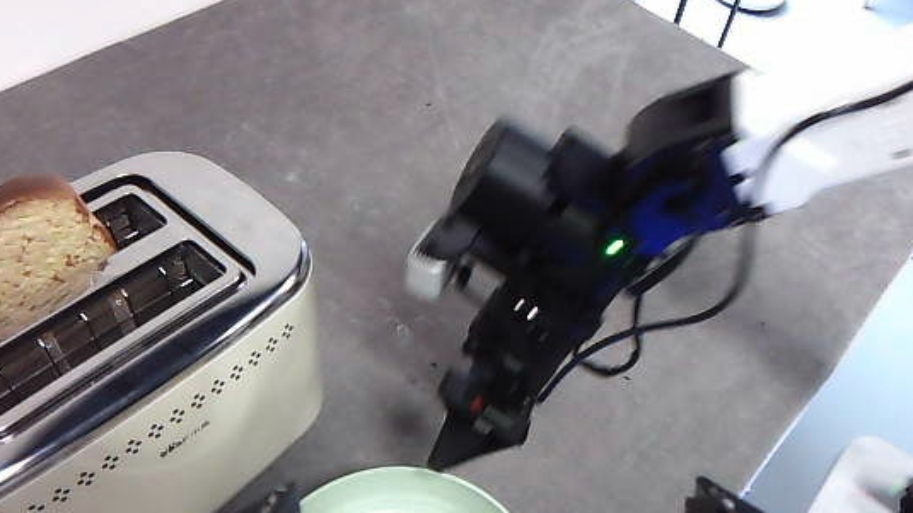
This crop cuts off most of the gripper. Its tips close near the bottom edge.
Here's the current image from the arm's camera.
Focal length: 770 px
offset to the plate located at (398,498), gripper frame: 2.8 inches to the left, 8.8 inches down and 14.5 inches forward.
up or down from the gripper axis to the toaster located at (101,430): Down.
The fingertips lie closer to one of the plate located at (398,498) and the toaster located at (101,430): the toaster.
